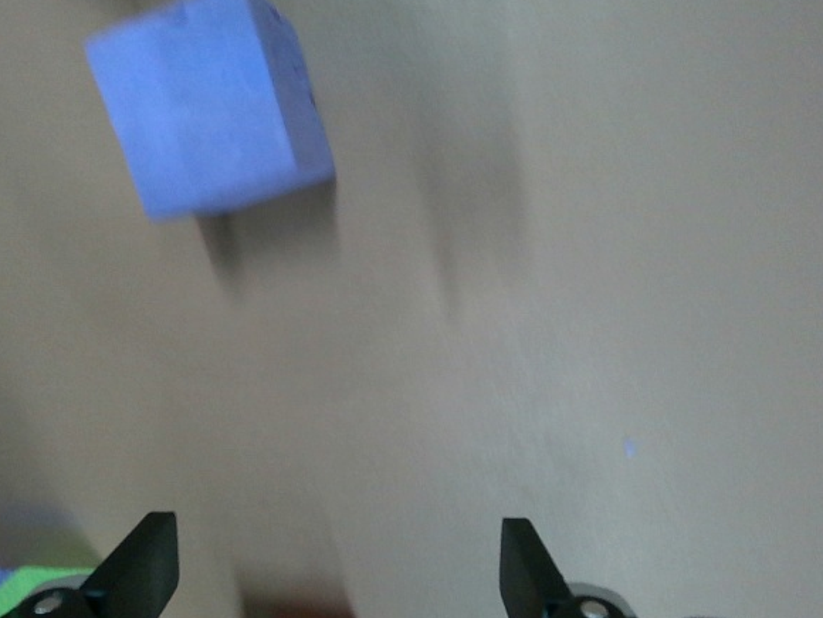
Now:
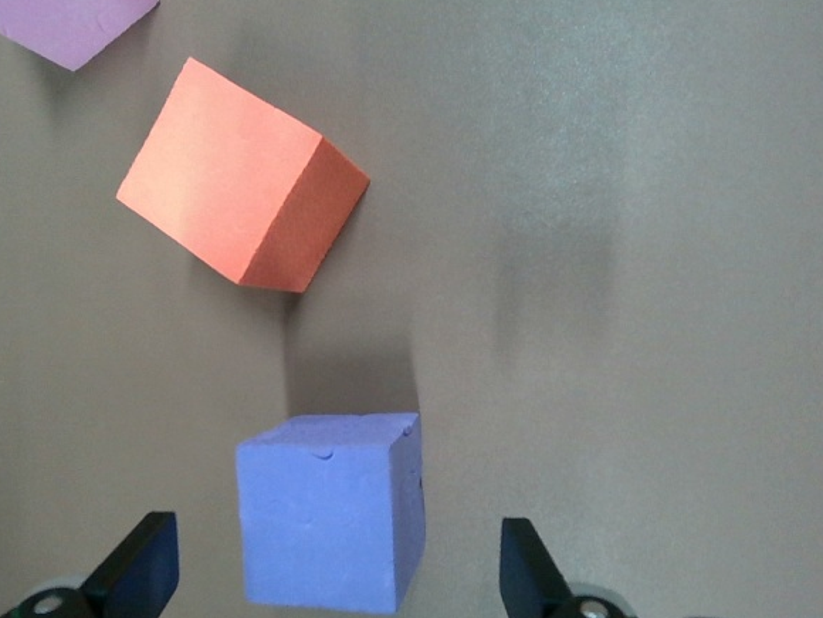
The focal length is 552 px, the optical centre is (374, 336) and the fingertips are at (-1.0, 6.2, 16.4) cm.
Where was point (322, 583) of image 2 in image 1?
[216, 165]
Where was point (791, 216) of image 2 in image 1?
out of view
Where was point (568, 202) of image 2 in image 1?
out of view
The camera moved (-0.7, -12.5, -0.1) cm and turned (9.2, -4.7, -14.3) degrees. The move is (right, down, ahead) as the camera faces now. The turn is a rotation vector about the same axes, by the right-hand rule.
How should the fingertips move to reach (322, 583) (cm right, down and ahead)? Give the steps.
Same point in image 1: (216, 165)
Lens distortion: small
Without the rotation = (216, 165) rotated by (-9.2, 4.7, 14.3) degrees = (302, 234)
Disparity in y = 234 - 583 = -349 px
Pixels from centre = 234 - 336 = -102 px
Depth = (focal length × move down - pixels from centre × move ahead) / disparity = (552 × (-12.5) - (-102) × (-0.1)) / (-349) = (-6900 - 10.2) / (-349) = -6910.2 / (-349) = 19.8 cm
Right of the camera = (x - centre x) × depth / focal length = (322 - 374) × 19.8 / 552 = -1.9 cm
Down from the camera = (y - centre y) × depth / focal length = (583 - 336) × 19.8 / 552 = 8.9 cm
From the fingertips = (right, down, depth) - fingertips = (-1.9, 8.9, 19.8) - (-1.0, 6.2, 16.4) = (-0.9, 2.7, 3.4) cm
Would the fingertips close on that exact spot? no
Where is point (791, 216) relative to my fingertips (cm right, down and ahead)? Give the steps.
Same point in image 1: out of view, so can't triangulate
Estimated depth ≈ 20.3 cm
Right of the camera ≈ 15.5 cm
Down from the camera ≈ -4.5 cm
From the fingertips = (right, down, depth) - fingertips = (15.5, -4.5, 20.3) - (-1.0, 6.2, 16.4) = (16.5, -10.7, 3.9) cm
Would the fingertips close on that exact spot? no
